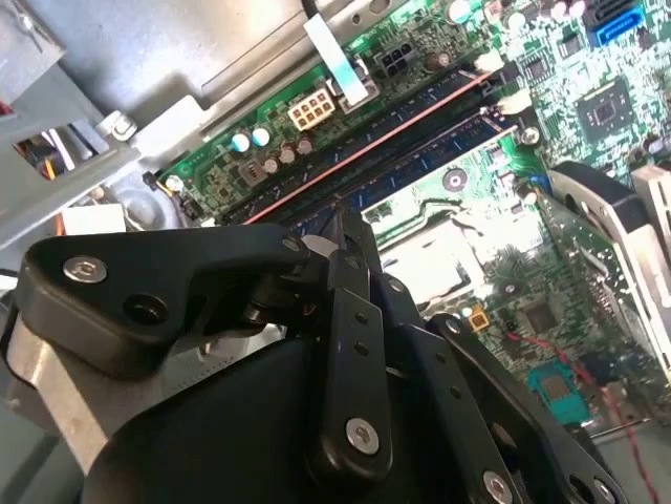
**Question:** How far away does the spot at pixel x=305, y=239 sit from the point where this was shot?
**Answer:** The spot at pixel x=305, y=239 appears at a camera distance of 126 mm.

**Question:** Of the spot at pixel x=435, y=120 and the spot at pixel x=431, y=355, which one is farther from the camera?
**Answer:** In this photo, of the spot at pixel x=431, y=355 and the spot at pixel x=435, y=120, the more distant one is the spot at pixel x=435, y=120.

**Question:** Distance of the spot at pixel x=413, y=145 from the lens?
**Answer:** The spot at pixel x=413, y=145 lies at roughly 192 mm from the camera.

**Question:** From the camera, how far is the spot at pixel x=568, y=412?
**Answer:** The distance between the lens and the spot at pixel x=568, y=412 is 236 mm.

**Question:** How much distance separates the camera from the spot at pixel x=457, y=292?
**Answer:** The distance from the camera to the spot at pixel x=457, y=292 is 232 mm.

